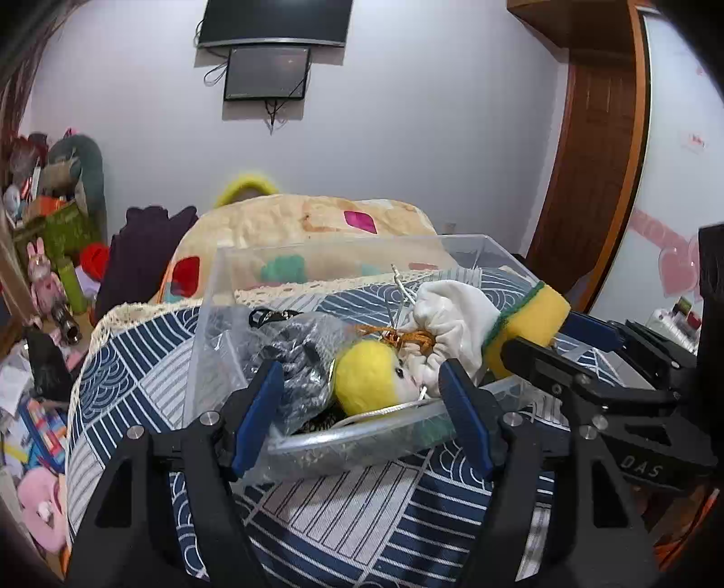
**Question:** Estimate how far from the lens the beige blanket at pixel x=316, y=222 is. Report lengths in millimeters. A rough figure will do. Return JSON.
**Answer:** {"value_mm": 653}

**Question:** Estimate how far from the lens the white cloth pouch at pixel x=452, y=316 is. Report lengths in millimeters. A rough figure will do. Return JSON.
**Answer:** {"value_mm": 156}

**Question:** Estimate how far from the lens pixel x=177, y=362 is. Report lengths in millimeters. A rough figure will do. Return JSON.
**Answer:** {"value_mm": 192}

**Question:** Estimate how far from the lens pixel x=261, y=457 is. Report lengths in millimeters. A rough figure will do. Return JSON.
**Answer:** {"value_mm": 96}

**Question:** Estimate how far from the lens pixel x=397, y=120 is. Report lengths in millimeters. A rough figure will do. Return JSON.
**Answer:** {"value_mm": 1296}

